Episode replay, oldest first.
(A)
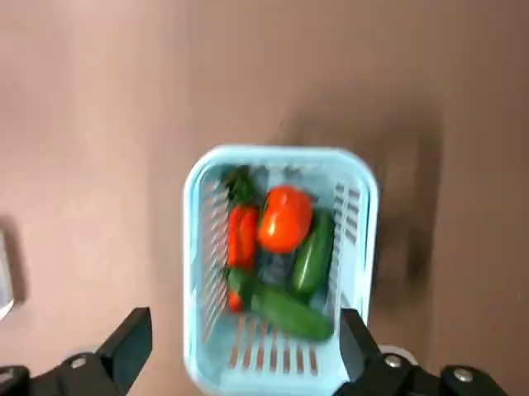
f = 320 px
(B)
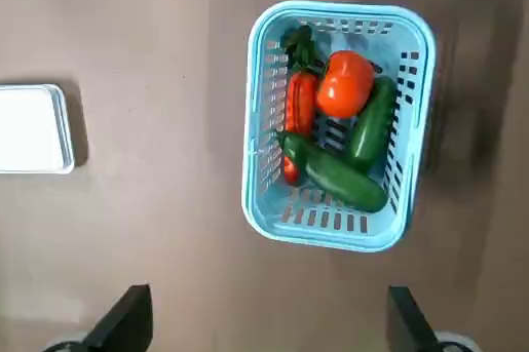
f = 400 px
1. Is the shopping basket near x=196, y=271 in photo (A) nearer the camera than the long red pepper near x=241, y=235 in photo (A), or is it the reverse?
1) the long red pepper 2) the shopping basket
2
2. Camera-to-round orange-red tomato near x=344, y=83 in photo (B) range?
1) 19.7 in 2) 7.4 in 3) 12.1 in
1
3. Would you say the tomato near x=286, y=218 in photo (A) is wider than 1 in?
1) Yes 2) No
1
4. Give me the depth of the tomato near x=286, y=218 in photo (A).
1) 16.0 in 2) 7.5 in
1
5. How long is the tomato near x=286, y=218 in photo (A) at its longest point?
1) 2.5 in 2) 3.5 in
2
